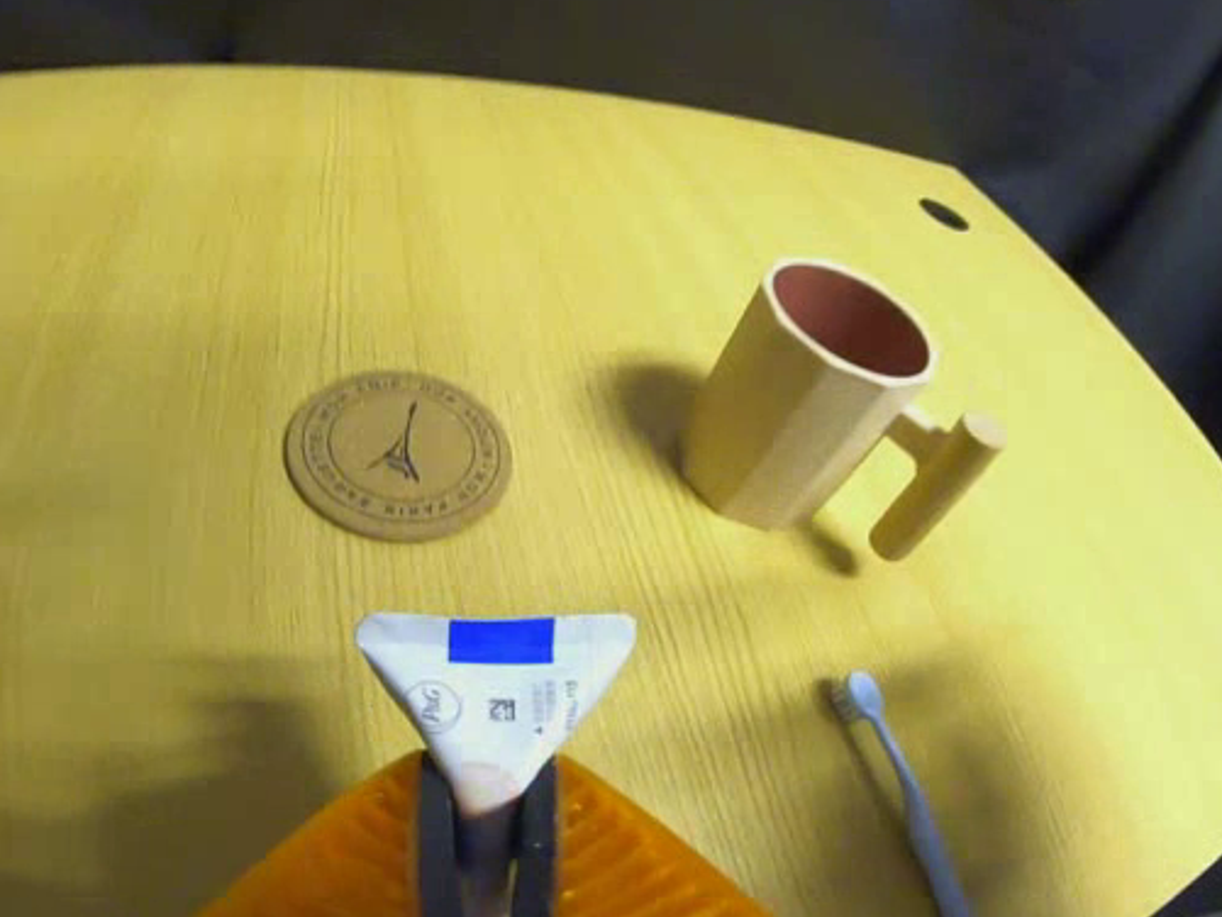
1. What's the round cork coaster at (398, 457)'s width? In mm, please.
92 mm.
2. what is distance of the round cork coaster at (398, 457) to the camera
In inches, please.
12.3 in.
